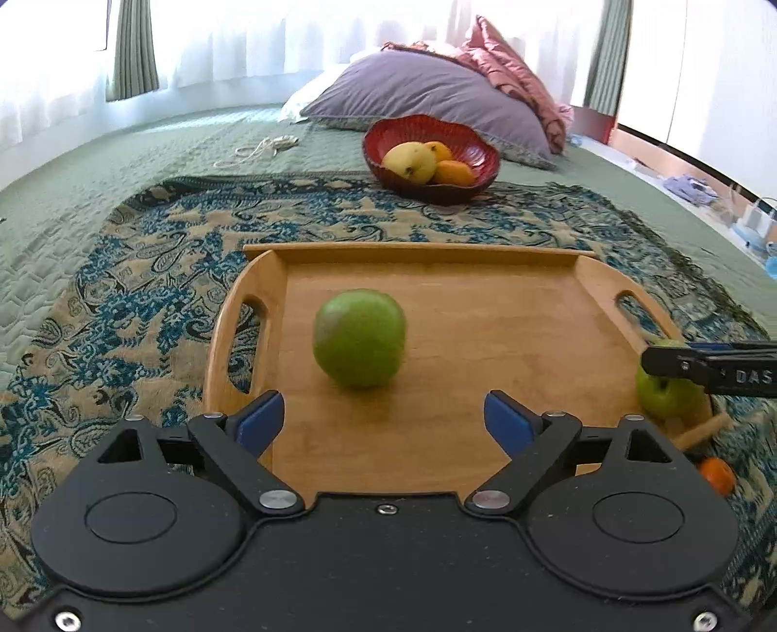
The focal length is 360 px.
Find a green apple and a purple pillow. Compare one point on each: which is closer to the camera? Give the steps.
Green apple: at (360, 338), depth ~ 19.2 cm
Purple pillow: at (428, 97), depth ~ 80.5 cm
Depths: 19.2 < 80.5
Answer: green apple
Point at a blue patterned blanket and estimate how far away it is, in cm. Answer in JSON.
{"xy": [146, 272], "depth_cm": 30.4}
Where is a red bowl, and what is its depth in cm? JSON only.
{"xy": [430, 194], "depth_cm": 47.8}
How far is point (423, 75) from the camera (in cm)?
82.4
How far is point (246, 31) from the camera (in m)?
1.12
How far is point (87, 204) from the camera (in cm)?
46.4
